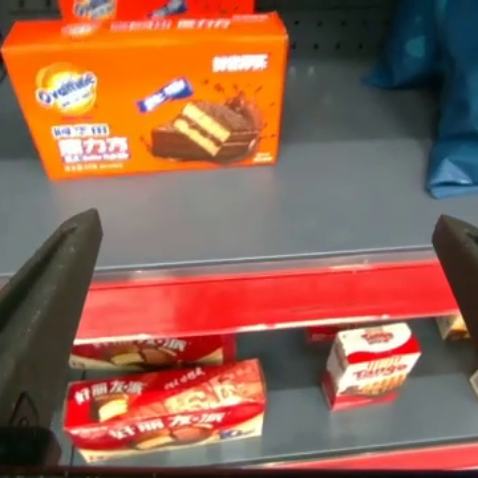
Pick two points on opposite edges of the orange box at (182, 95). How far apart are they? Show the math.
Physical size ≈ 17.8 cm
Edges: (19, 101), (283, 92)
Size in pixels = √((283 - 19)² + (101 - 92)²) = 264 px
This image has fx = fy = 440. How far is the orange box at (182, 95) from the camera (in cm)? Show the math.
Depth = focal length × physical size / size in pixels = 440 × 17.8 / 264 = 29.7 cm
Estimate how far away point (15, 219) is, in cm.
30.5
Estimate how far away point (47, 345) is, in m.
0.09
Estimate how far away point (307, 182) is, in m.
0.34
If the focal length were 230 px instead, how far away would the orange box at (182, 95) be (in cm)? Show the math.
Depth = focal length × physical size / size in pixels = 230 × 17.8 / 264 = 15.5 cm
